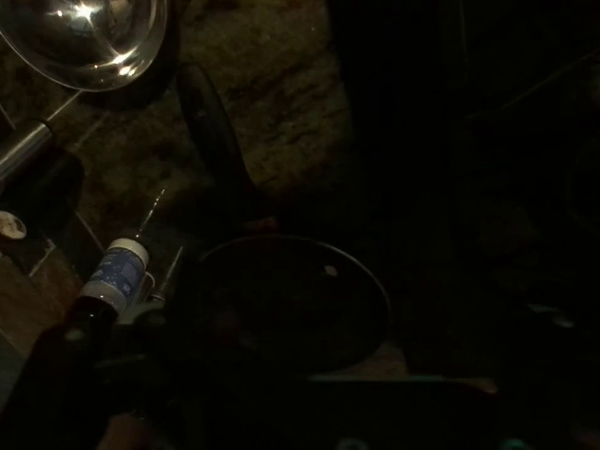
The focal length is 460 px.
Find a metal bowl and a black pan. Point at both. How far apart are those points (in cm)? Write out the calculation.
Metal bowl: at (80, 37), depth ≈ 31.1 cm
Black pan: at (282, 305), depth ≈ 49.7 cm
Gap across the image ≈ 26.4 cm
Depth gap = 49.7 − 31.1 = 18.6 cm
Straight-line distance = √(gap across the image² + depth gap²) = √(26.4² + 18.6²) = 32.3 cm
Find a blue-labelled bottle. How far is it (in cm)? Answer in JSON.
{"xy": [115, 271], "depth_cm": 44.4}
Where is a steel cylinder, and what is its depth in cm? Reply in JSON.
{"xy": [19, 150], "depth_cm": 38.0}
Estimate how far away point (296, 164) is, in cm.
39.0
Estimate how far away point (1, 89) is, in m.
0.395
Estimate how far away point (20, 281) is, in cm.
39.0
